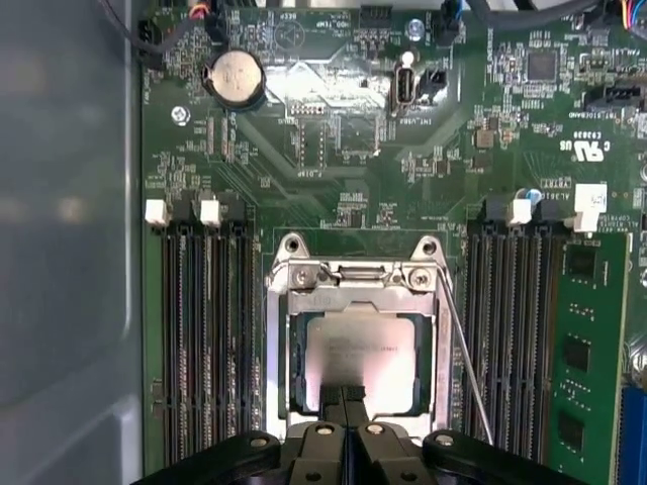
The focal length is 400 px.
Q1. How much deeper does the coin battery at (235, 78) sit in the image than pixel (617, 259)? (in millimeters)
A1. 24mm

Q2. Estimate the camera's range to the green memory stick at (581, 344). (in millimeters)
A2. 144mm

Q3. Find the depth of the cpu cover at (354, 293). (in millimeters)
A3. 158mm

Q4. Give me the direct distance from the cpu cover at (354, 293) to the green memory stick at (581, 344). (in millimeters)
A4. 85mm

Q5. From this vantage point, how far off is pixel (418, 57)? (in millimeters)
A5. 160mm

